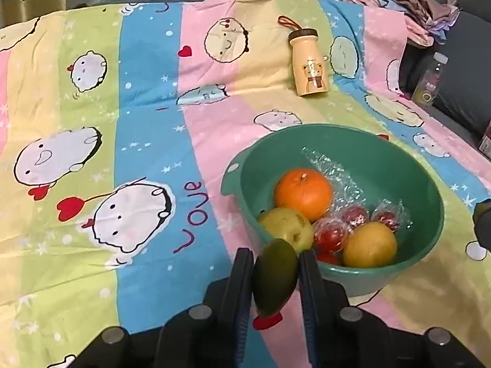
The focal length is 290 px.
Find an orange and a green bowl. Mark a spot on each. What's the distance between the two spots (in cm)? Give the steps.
Orange: at (303, 190), depth ≈ 29.9 cm
Green bowl: at (379, 167), depth ≈ 34.1 cm
Offset across the image ≈ 10.2 cm
Depth offset = 34.1 - 29.9 = 4.2 cm
Distance = √(offset across the image² + depth offset²) = √(10.2² + 4.2²) = 11.0 cm
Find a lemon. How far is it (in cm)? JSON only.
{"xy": [371, 243], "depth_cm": 25.2}
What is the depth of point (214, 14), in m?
0.490
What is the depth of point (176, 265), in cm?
26.5
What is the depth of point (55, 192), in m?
0.304
